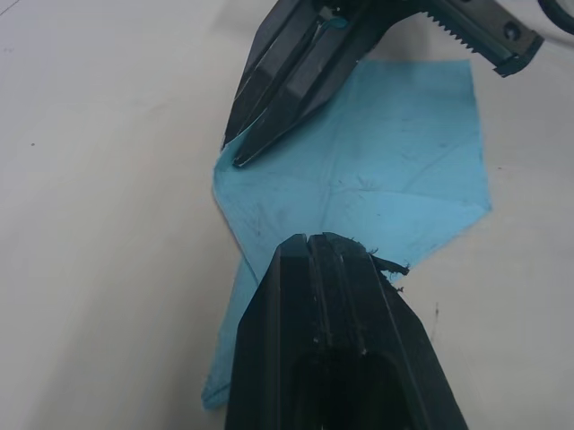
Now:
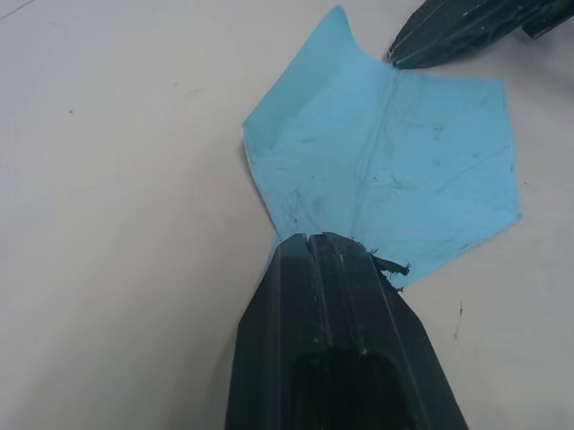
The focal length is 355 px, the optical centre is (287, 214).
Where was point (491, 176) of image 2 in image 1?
[454, 173]
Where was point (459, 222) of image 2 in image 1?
[423, 227]
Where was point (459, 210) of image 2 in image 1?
[423, 214]
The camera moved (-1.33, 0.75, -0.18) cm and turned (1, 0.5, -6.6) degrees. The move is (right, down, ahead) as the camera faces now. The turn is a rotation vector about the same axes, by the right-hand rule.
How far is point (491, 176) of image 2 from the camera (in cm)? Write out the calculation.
Same point in image 1: (454, 173)
Lens distortion: small
With the camera's turn undone = (454, 173) rotated by (-1, -0.5, 6.6) degrees = (453, 199)
Shift in x = 453 − 491 = -38 px
Pixels from centre = 453 − 287 = 166 px
Depth = (focal length × move right − pixels from centre × move ahead) ÷ shift = (355 × (-1.33) − 166 × (-0.18)) ÷ (-38) = (-472.15 − (-29.88)) ÷ (-38) = -442.27 ÷ (-38) = 11.6 cm
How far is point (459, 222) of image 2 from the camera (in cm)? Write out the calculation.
Same point in image 1: (423, 227)
Lens distortion: small
With the camera's turn undone = (423, 227) rotated by (-1, -0.5, 6.6) degrees = (417, 248)
Shift in x = 417 − 459 = -42 px
Pixels from centre = 417 − 287 = 130 px
Depth = (focal length × move right − pixels from centre × move ahead) ÷ shift = (355 × (-1.33) − 130 × (-0.18)) ÷ (-42) = (-472.15 − (-23.4)) ÷ (-42) = -448.75 ÷ (-42) = 10.7 cm
